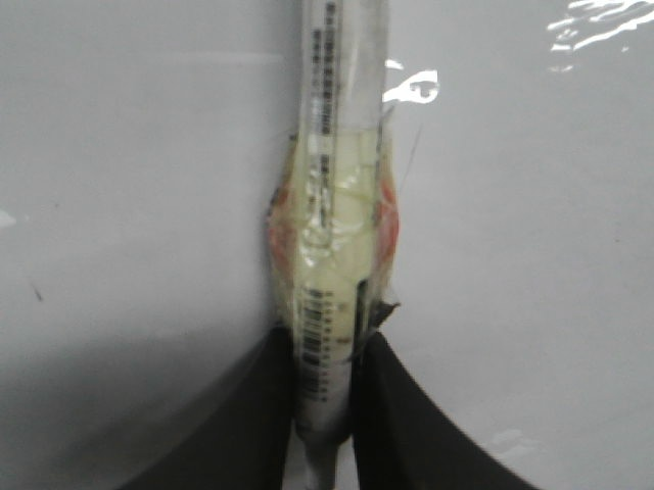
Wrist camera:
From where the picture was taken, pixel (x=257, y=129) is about 0.11 m away.
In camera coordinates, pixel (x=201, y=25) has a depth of 0.10 m.
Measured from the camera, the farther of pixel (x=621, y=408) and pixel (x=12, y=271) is pixel (x=621, y=408).
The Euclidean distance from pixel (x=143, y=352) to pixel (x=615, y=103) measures 0.13 m.
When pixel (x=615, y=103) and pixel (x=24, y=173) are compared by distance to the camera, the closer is pixel (x=24, y=173).
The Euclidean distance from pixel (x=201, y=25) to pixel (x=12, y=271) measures 0.06 m.
